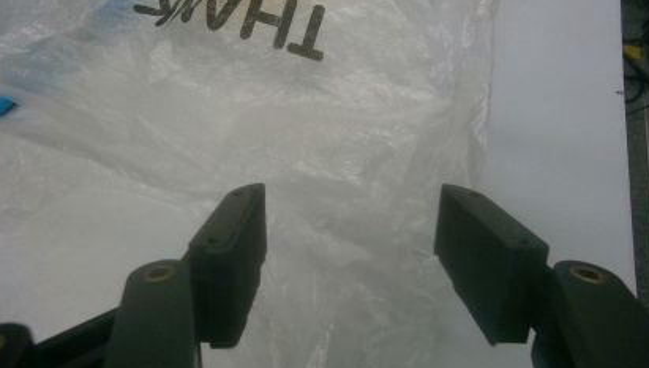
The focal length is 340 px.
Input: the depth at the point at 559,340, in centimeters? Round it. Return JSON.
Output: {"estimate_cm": 6}
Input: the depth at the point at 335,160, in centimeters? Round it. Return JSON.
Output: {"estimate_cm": 18}
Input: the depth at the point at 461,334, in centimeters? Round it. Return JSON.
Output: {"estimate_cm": 14}
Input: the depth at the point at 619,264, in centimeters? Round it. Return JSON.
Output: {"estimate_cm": 15}
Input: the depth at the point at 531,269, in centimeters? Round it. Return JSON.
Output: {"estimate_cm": 7}
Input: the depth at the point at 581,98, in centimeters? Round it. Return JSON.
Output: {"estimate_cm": 19}
